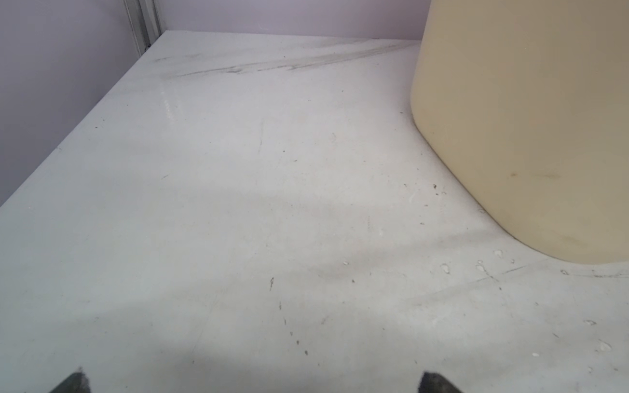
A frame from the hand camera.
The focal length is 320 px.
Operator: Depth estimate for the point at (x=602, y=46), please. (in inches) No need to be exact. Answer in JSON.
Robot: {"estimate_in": 6}
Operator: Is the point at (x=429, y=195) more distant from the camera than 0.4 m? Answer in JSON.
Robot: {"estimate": false}
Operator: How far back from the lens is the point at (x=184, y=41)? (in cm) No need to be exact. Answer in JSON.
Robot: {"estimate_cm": 39}
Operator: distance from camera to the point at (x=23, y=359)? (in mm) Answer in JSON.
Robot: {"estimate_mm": 139}
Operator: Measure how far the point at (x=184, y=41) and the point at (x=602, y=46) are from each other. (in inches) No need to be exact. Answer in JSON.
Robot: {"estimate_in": 15}
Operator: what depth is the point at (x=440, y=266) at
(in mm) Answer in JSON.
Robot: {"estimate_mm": 194}
